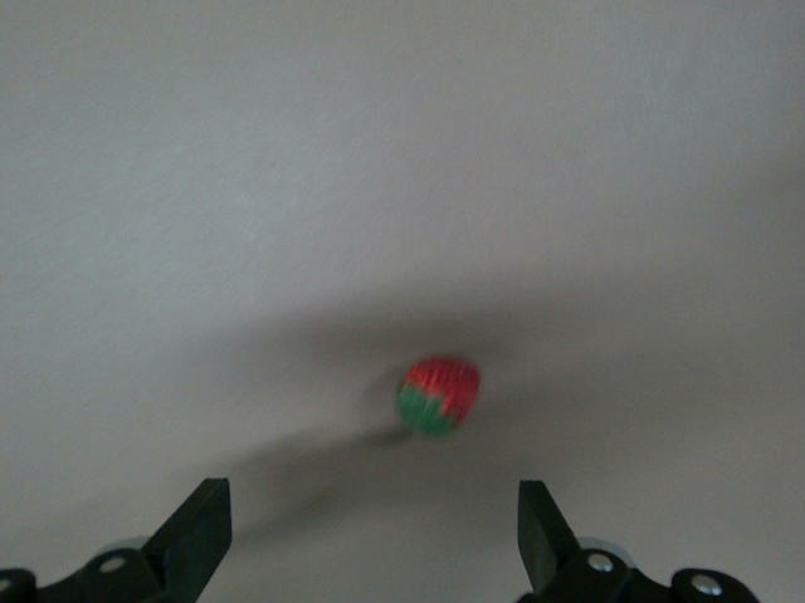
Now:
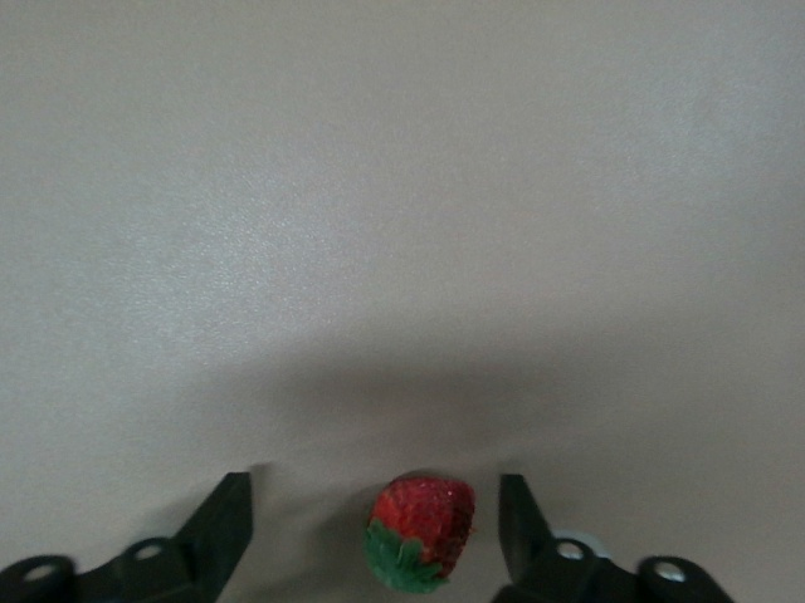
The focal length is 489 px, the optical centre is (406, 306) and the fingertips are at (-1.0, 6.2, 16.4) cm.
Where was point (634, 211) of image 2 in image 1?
[620, 163]
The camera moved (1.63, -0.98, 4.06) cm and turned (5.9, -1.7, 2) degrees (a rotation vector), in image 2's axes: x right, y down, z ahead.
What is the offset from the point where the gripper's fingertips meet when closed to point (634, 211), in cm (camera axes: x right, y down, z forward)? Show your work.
In image 1: (620, 163)
Lens distortion: small
Corrected for the turn = (620, 163) rotated by (-5.9, 1.7, -2) degrees = (628, 207)
Shift in x = 628 − 634 = -6 px, too small to triangulate
Estimated depth ≈ 17.6 cm
Right of the camera = (x − centre x) × depth ÷ focal length = (634 − 406) × 17.6 ÷ 489 = 8.2 cm
Down from the camera = (y − centre y) × depth ÷ focal length = (211 − 306) × 17.6 ÷ 489 = -3.4 cm
From the fingertips = (right, down, depth) − fingertips = (8.2, -3.4, 17.6) − (-1.0, 6.2, 16.4) = (9.2, -9.6, 1.2) cm
Is that point where the fingertips would close? no
